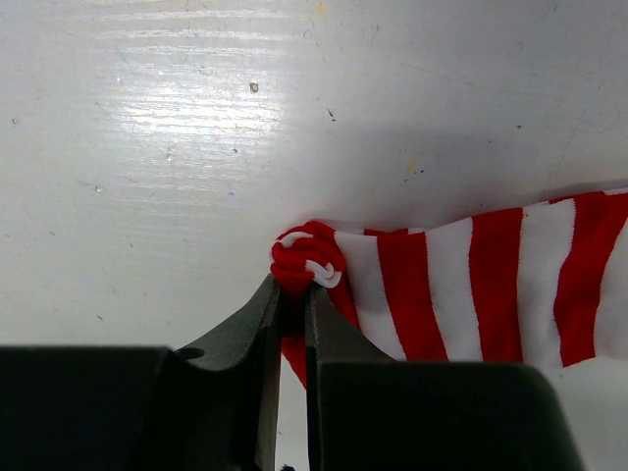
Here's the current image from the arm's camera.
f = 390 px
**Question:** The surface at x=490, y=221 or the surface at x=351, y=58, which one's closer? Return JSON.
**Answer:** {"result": "surface at x=351, y=58"}

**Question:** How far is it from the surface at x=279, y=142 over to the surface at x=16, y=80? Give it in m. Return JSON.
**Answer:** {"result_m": 0.089}

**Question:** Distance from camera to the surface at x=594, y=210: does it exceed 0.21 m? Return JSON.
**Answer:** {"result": false}

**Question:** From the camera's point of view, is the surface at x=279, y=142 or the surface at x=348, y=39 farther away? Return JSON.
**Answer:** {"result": "surface at x=279, y=142"}

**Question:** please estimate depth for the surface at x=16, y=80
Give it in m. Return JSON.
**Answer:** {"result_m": 0.126}

